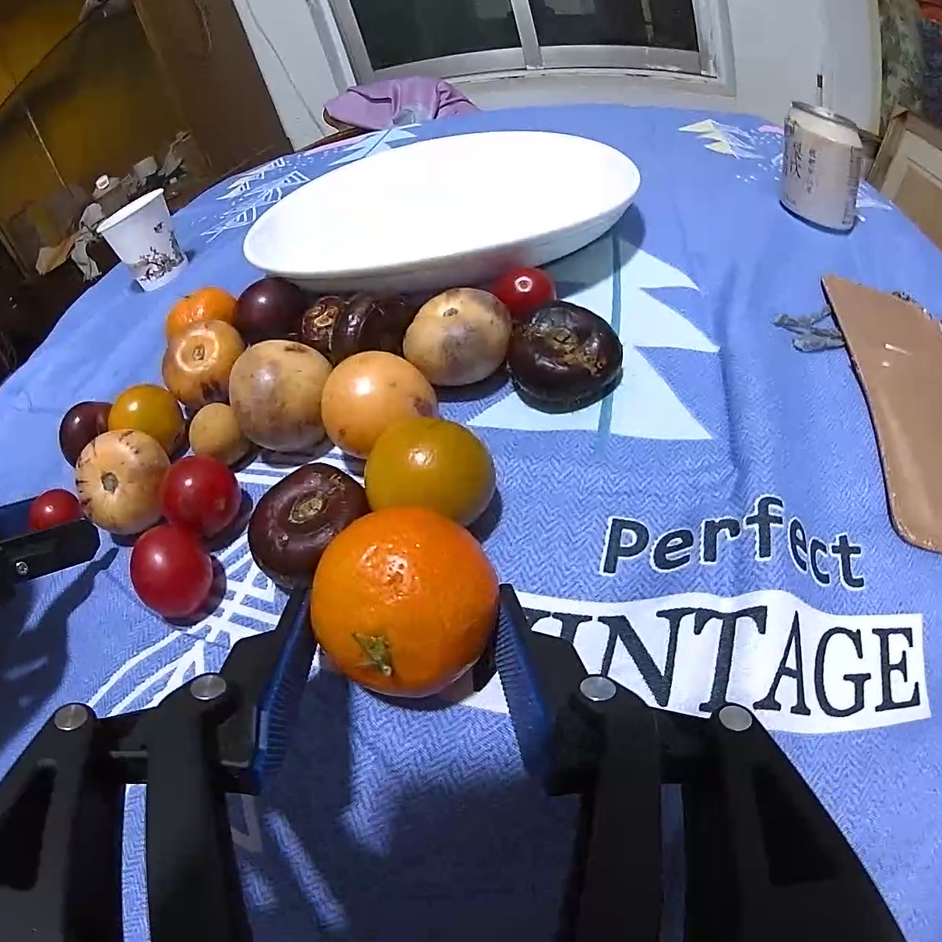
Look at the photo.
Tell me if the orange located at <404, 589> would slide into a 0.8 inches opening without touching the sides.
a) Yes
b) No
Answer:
b)
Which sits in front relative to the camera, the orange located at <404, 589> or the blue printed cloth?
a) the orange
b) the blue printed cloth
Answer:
a)
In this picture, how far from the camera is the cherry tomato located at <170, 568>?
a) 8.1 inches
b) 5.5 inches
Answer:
b)
